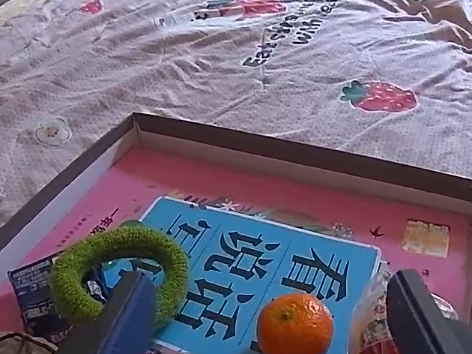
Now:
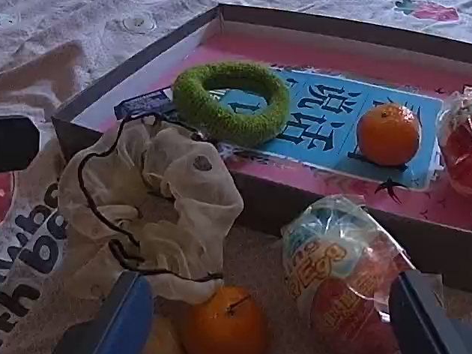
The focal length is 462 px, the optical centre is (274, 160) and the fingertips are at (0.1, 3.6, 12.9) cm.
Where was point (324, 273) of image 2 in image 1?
out of view
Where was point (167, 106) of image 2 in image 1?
[49, 293]
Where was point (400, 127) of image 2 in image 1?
[301, 335]
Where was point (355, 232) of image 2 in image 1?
out of view
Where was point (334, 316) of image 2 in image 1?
out of view
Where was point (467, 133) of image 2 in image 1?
out of view
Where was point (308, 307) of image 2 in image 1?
out of view
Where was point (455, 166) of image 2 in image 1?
out of view
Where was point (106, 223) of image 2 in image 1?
out of view
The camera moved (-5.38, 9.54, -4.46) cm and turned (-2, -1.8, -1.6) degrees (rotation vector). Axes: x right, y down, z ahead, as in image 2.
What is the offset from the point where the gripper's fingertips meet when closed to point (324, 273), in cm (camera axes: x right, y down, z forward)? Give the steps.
Same point in image 1: out of view, so can't triangulate
Depth by eye ≈ 16.8 cm
Right of the camera = (x - centre x) · depth / focal length = (324 - 274) · 16.8 / 462 = 1.8 cm
Down from the camera = (y - centre y) · depth / focal length = (273 - 160) · 16.8 / 462 = 4.1 cm
Offset = (right, down, depth) - fingertips = (1.8, 4.1, 16.8) - (0.1, 3.6, 12.9) = (1.7, 0.5, 3.9) cm
Is that point where the fingertips would close? no
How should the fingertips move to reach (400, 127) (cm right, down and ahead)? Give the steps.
Same point in image 1: (301, 335)
Lens distortion: small
Without the rotation = (301, 335) rotated by (2, 1.8, 1.6) degrees = (311, 318)
Parallax in y = 318 - 127 = 191 px
Pixels from centre = 318 - 160 = 158 px
Depth = (focal length · move down - pixels from centre · move ahead) / parallax = (462 · 9.54 - 158 · (-4.46)) / 191 = (4407.48 - (-704.68)) / 191 = 5112.16 / 191 = 26.8 cm
Right of the camera ≈ 7.5 cm
Down from the camera ≈ -1.9 cm
Offset = (right, down, depth) - fingertips = (7.5, -1.9, 26.8) - (0.1, 3.6, 12.9) = (7.4, -5.5, 13.9) cm
Is that point where the fingertips would close? no
